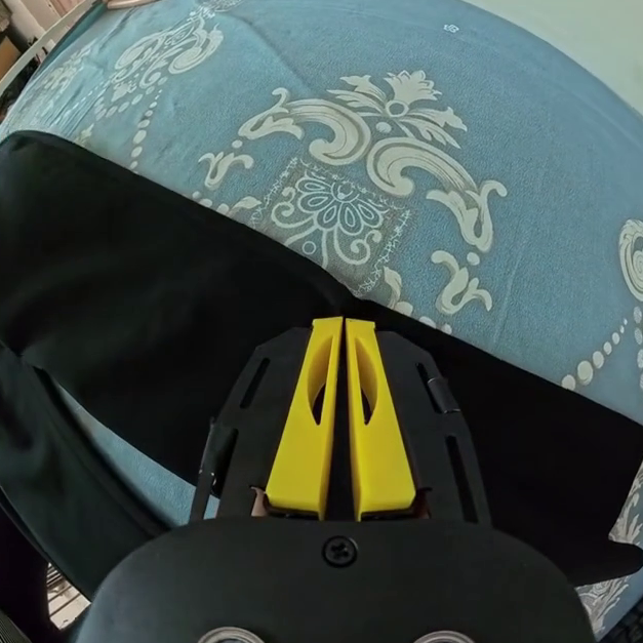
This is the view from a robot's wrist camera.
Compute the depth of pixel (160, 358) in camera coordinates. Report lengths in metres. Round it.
Approximately 0.19 metres.
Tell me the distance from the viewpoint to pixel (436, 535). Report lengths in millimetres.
Approximately 44 millimetres.
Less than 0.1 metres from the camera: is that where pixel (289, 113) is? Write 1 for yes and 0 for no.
0
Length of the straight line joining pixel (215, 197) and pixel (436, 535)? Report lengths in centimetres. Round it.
Approximately 24 centimetres.
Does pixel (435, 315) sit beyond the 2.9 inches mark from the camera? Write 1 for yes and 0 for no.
1
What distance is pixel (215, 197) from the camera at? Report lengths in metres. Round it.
Approximately 0.21 metres.
